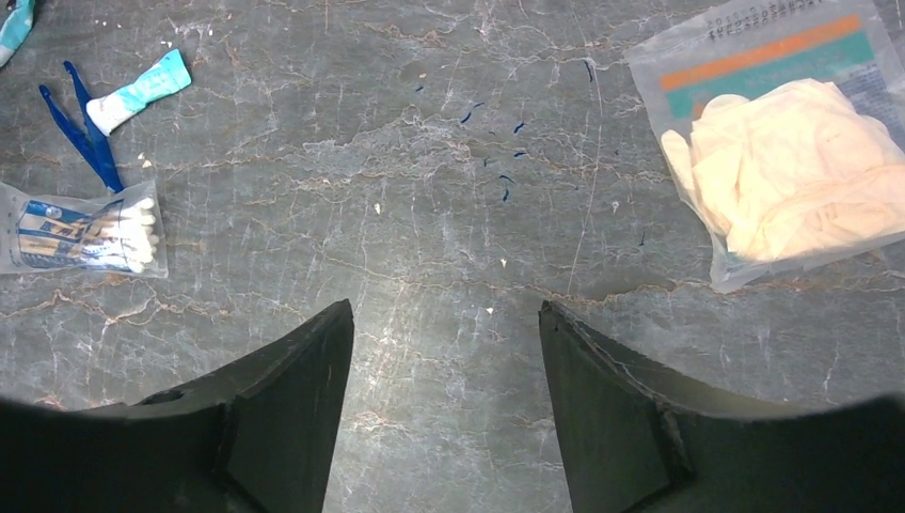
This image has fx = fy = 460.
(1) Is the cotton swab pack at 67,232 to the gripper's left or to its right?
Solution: left
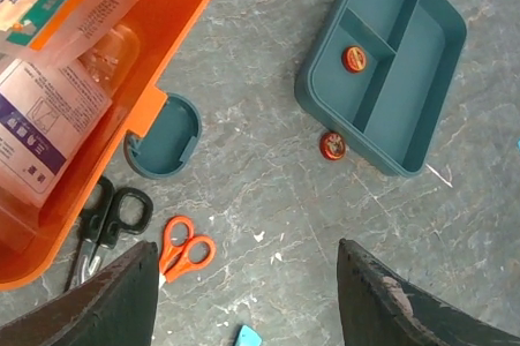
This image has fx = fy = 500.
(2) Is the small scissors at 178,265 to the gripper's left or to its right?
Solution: left
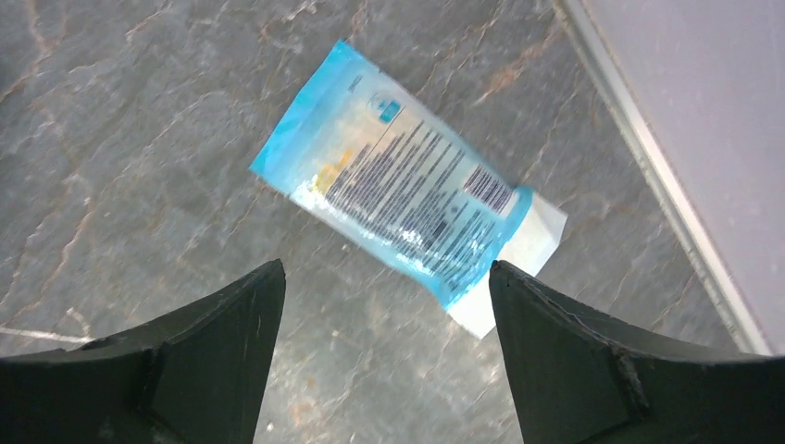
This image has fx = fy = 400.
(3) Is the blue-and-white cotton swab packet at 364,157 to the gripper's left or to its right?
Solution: left
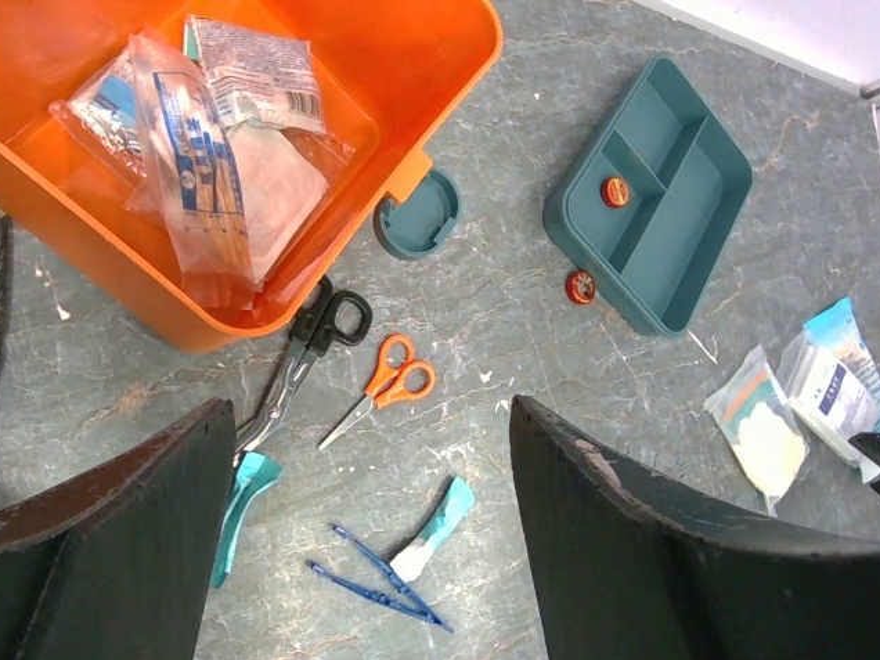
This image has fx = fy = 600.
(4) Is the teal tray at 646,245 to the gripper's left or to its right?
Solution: right
